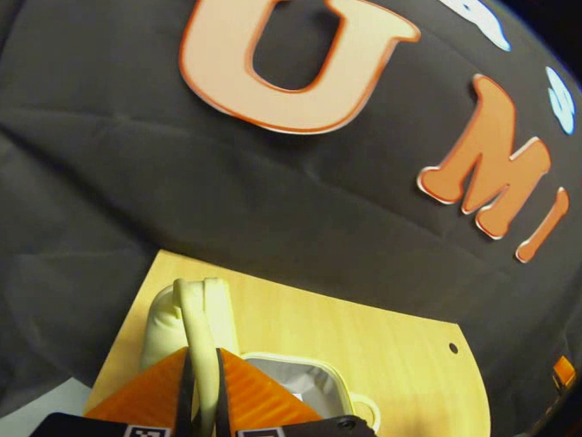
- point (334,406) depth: 38.7 cm.
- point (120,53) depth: 30.3 cm.
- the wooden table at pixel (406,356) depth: 65.8 cm.
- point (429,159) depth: 47.1 cm.
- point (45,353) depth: 52.1 cm.
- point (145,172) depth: 44.5 cm.
